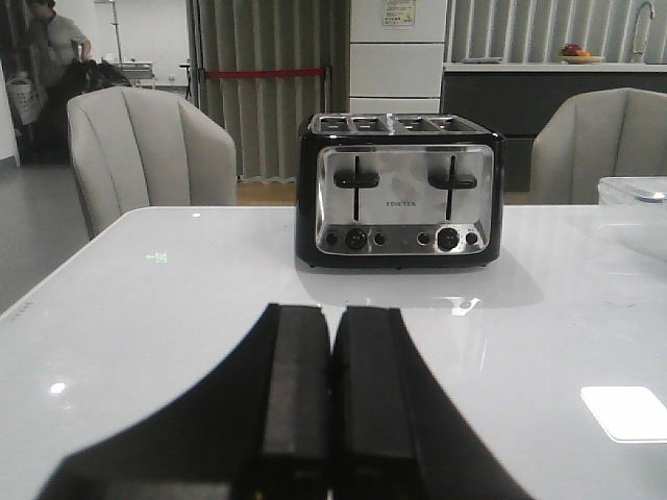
(1) How far does the camera sit from point (272, 406)? Report lengths in m.
Solution: around 0.080 meters
(2) Determine the distance from point (215, 182) to point (243, 328). Report lengths in m.
Solution: around 1.176 meters
(3) Relative to the camera, is point (347, 284) farther off than point (215, 182)?
Solution: no
(4) quick check: point (304, 194) or point (554, 129) closer to cam?
Solution: point (304, 194)
(5) Point (304, 194) is how far from point (272, 406)? Report lengths in m.
Solution: around 0.546 meters
(6) Identify the one closer to the camera: point (449, 192) or point (243, 328).
Solution: point (243, 328)
(7) Based on this photo, what's the distance between point (449, 192) and point (554, 129)? Report lengths in m.
Solution: around 1.206 meters
